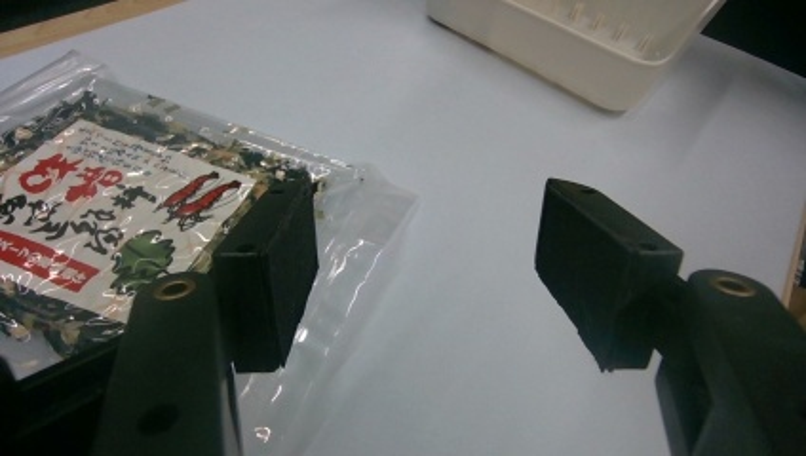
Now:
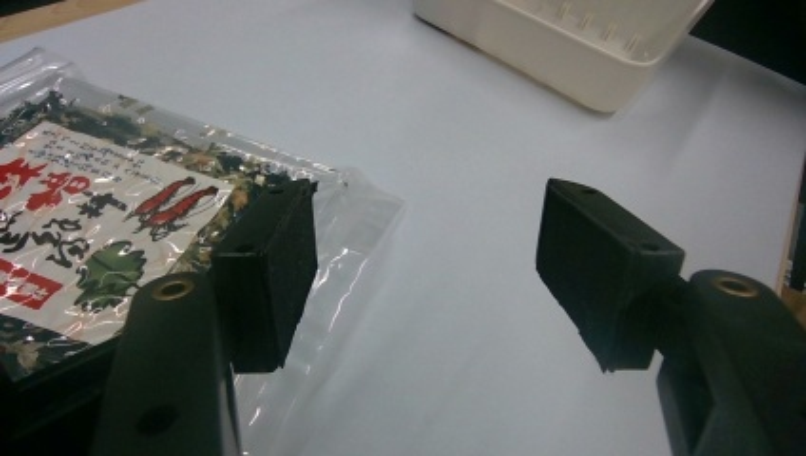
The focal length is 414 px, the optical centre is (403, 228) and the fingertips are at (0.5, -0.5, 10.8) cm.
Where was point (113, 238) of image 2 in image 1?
[145, 228]
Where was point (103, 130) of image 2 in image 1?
[133, 127]
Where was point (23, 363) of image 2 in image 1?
[66, 340]
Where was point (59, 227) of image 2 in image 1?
[96, 217]
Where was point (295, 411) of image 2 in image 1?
[314, 391]
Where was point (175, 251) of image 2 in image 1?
[202, 240]
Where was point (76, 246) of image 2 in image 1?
[111, 234]
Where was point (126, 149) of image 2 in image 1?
[155, 145]
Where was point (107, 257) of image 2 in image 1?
[139, 245]
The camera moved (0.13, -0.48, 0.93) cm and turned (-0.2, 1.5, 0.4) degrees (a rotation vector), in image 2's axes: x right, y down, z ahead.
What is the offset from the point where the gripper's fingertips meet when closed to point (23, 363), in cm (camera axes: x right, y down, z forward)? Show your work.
Match in image 1: (66, 340)
Lens distortion: small, but the parallax is too slight for a reliable depth
Depth by eye ≈ 15.4 cm
Right of the camera = (x − centre x) × depth / focal length = (23 − 403) × 15.4 / 414 = -14.1 cm
Down from the camera = (y − centre y) × depth / focal length = (363 − 228) × 15.4 / 414 = 5.0 cm
Offset = (right, down, depth) − fingertips = (-14.1, 5.0, 15.4) − (0.5, -0.5, 10.8) = (-14.6, 5.5, 4.6) cm
If I closed now, would that point be between the fingertips? no
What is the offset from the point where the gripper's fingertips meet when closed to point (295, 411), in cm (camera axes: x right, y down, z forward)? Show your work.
Match in image 1: (314, 391)
Lens distortion: small
Corrected for the turn = (314, 391) rotated by (0.2, -1.5, -0.4) degrees = (304, 391)
Parallax in y = 391 − 411 = -20 px
Pixels from centre = 391 − 228 = 163 px
Depth = (focal length × move down − pixels from centre × move ahead) / parallax = (414 × (-0.48) − 163 × 0.93) / (-20) = (-198.72 − 151.59) / (-20) = -350.31 / (-20) = 17.5 cm
Right of the camera = (x − centre x) × depth / focal length = (295 − 403) × 17.5 / 414 = -4.6 cm
Down from the camera = (y − centre y) × depth / focal length = (411 − 228) × 17.5 / 414 = 7.7 cm
Offset = (right, down, depth) − fingertips = (-4.6, 7.7, 17.5) − (0.5, -0.5, 10.8) = (-5.1, 8.2, 6.7) cm
If I closed now, would that point be between the fingertips? no
